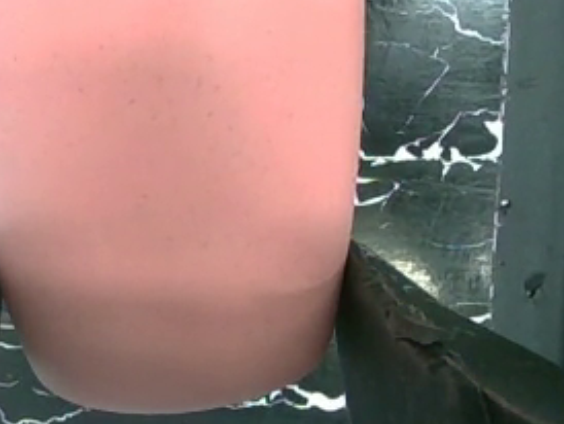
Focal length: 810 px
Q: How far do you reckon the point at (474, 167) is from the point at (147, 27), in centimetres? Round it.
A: Approx. 30 centimetres
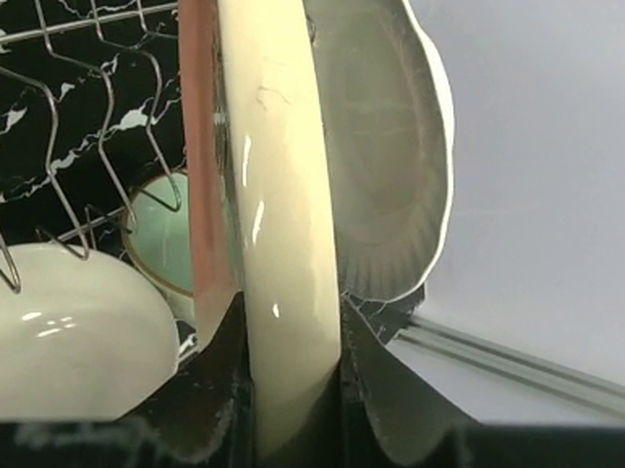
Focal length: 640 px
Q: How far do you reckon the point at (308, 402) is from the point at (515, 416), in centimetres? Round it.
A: Approx. 4 centimetres
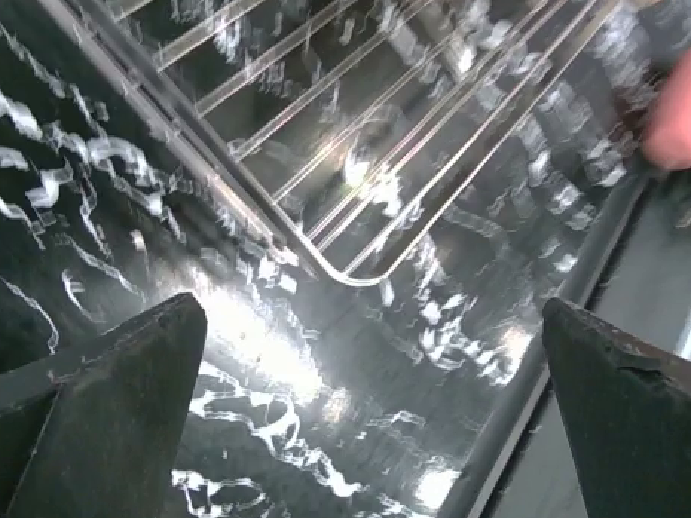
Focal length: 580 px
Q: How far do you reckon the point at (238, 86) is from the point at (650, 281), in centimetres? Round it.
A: Approx. 41 centimetres
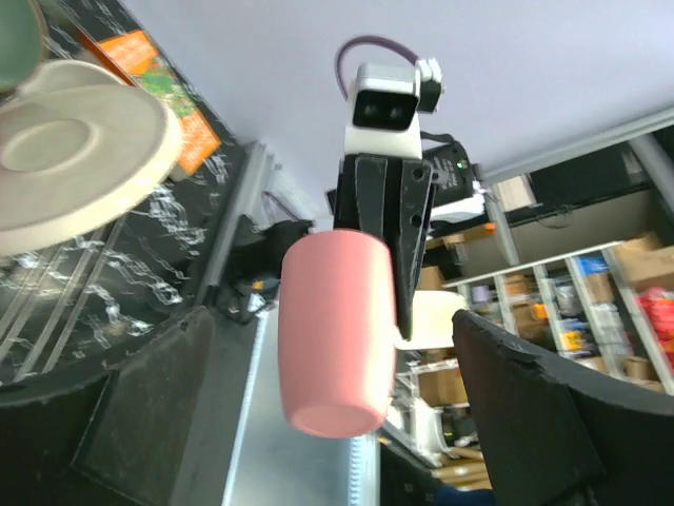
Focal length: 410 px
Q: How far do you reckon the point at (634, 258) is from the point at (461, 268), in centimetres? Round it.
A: Approx. 147 centimetres
